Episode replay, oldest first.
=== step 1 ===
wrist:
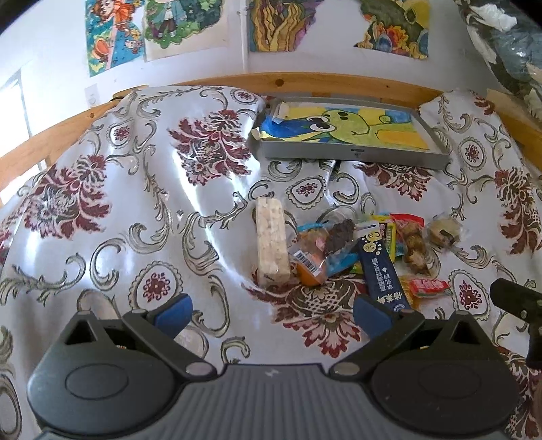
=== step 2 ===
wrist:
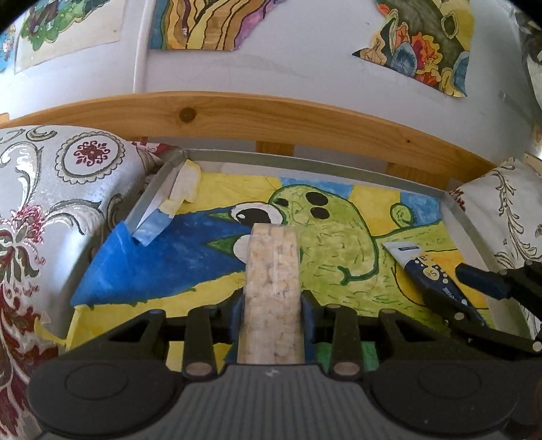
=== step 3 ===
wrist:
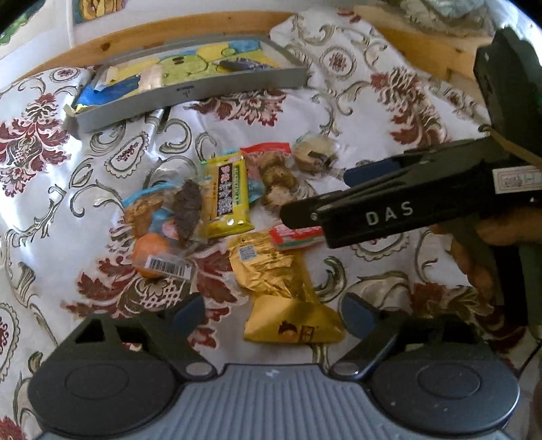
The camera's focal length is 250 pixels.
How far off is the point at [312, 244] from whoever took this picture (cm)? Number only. 20.5
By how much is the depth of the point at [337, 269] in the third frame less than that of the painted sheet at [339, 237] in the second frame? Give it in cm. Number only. 3.7
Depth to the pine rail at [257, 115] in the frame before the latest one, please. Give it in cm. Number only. 25.9
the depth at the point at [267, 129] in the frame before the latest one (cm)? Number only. 26.9
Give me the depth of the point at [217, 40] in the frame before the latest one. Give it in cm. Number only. 25.3
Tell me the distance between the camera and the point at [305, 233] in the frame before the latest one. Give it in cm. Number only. 22.9
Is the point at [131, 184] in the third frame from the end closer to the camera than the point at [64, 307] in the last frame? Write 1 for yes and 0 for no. 0
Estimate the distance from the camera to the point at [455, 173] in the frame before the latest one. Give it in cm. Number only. 30.8
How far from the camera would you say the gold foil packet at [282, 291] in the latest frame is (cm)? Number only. 16.9
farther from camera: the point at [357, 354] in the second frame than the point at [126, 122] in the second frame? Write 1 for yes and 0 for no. 0
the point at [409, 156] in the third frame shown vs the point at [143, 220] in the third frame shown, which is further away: point at [143, 220] in the third frame shown
